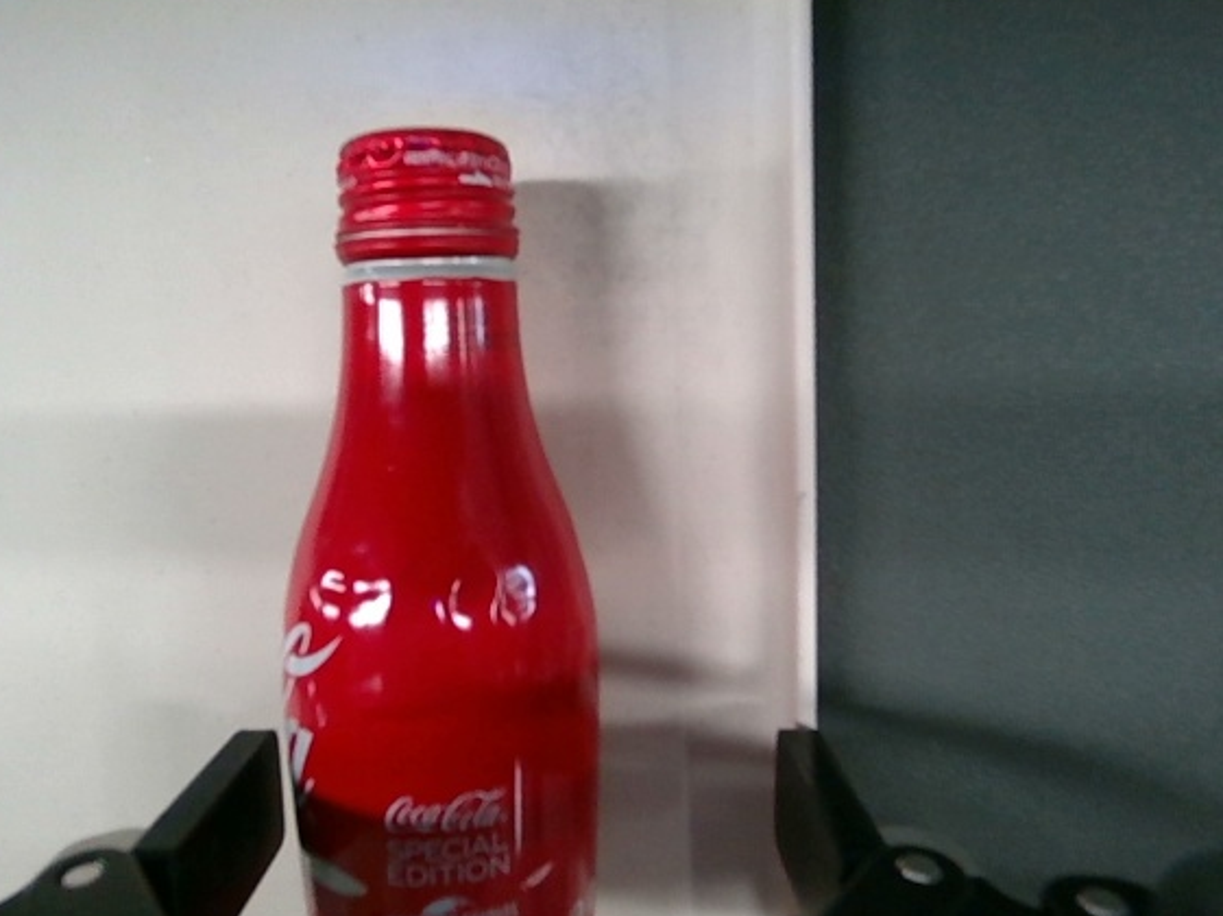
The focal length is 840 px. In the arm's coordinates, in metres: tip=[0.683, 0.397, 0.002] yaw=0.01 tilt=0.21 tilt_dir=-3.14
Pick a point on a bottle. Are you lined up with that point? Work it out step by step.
Bottle: at (437, 655)
Spot straight below the gripper: (519, 745)
Offset right in the image ≈ -0.003 m
Offset up in the image ≈ 0.029 m
Image right, in the arm's axes = (cos(yaw), sin(yaw)) = (cos(0.01), sin(0.01)) = (1.000, 0.010)
Image up, in the arm's axes = (-sin(yaw), cos(yaw)) = (-0.010, 1.000)
Move = offset right × image right + offset up × image up = -0.003 × (1.000, 0.010) + 0.029 × (-0.010, 1.000) = (-0.003, 0.029) m
Goal = tip + move = (0.683, 0.397) + (-0.003, 0.029) = (0.680, 0.426) m
Length of the move = √((-0.003)² + 0.029²) = 0.029 m
Lined up (within 0.02 m)? 0.029 ≥ 0.02, so no
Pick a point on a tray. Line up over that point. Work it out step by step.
Tray: at (86, 260)
Spot straight below the gripper: (519, 745)
Offset right in the image ≈ -0.106 m
Offset up in the image ≈ 0.095 m
Image right, in the arm's axes = (cos(yaw), sin(yaw)) = (cos(0.01), sin(0.01)) = (1.000, 0.010)
Image up, in the arm's axes = (-sin(yaw), cos(yaw)) = (-0.010, 1.000)
Move = offset right × image right + offset up × image up = -0.106 × (1.000, 0.010) + 0.095 × (-0.010, 1.000) = (-0.107, 0.094) m
Goal = tip + move = (0.683, 0.397) + (-0.107, 0.094) = (0.576, 0.491) m
Length of the move = √((-0.107)² + 0.094²) = 0.142 m
Lined up before moving (within 0.02 m)? 0.142 ≥ 0.02, so no
